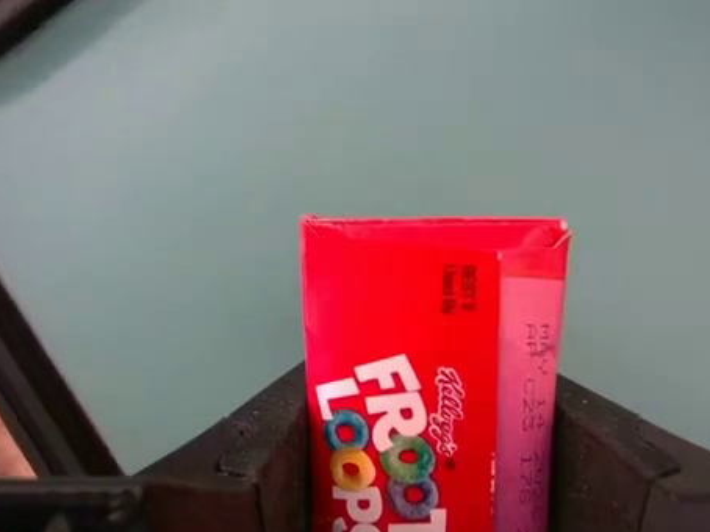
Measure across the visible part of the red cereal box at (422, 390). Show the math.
True span ≈ 3.8 cm
Edge pixels: (307, 390), (554, 390)
Span in the image = 554 − 307 = 247 px
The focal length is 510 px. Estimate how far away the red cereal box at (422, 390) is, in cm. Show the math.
Depth = focal length × true span ÷ span in the image = 510 × 3.8 ÷ 247 = 7.8 cm
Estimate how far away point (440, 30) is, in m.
0.23
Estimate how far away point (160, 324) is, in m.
0.23
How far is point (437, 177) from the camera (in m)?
0.22
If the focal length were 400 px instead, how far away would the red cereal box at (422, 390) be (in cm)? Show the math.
Depth = focal length × true span ÷ span in the image = 400 × 3.8 ÷ 247 = 6.2 cm
